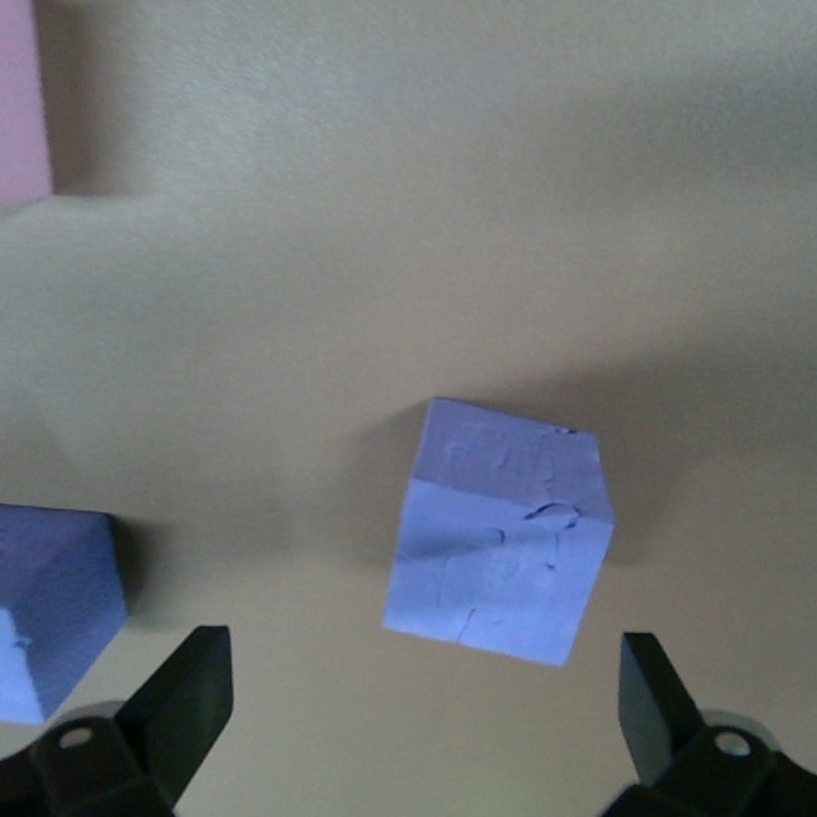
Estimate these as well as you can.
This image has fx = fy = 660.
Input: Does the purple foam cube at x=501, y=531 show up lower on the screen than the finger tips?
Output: No
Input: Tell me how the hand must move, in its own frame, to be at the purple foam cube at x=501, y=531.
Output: 0.8 in to the right, 1.0 in up, 1.3 in forward
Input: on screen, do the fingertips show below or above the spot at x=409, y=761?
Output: Above
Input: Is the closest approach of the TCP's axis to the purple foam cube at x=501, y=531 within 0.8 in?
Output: No
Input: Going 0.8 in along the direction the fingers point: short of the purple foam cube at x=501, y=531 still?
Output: Yes
